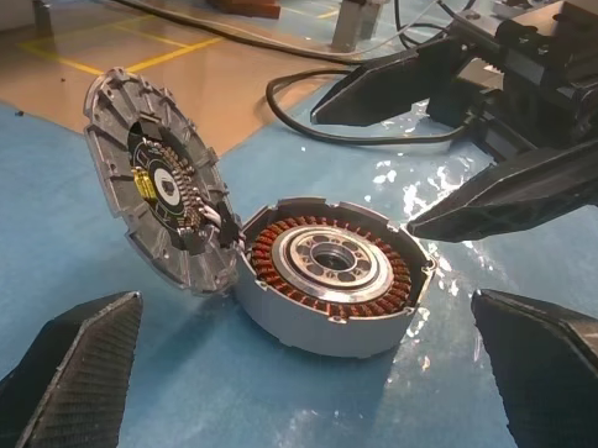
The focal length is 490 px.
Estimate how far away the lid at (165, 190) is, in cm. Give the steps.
True span ~ 8.9 cm
Opposite edges: (126, 72), (200, 293)
Span in the image = sqrt((200 - 126)**2 + (293 - 72)**2) = 233 px
Distance from the camera = focal length * true span / span in the image = 490 * 8.9 / 233 = 18.7 cm
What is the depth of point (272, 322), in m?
0.211
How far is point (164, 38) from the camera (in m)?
0.587
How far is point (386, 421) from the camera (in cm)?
19.3
